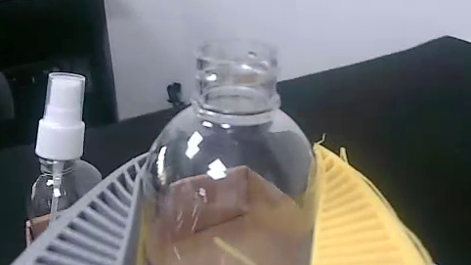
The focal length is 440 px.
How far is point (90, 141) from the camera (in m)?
0.482
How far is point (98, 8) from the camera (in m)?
1.765
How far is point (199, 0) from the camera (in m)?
1.557
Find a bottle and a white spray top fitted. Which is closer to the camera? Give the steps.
Bottle: at (229, 183), depth: about 10.2 cm
White spray top fitted: at (62, 125), depth: about 23.0 cm
Compare the depths: 10.2 < 23.0
Closer: bottle
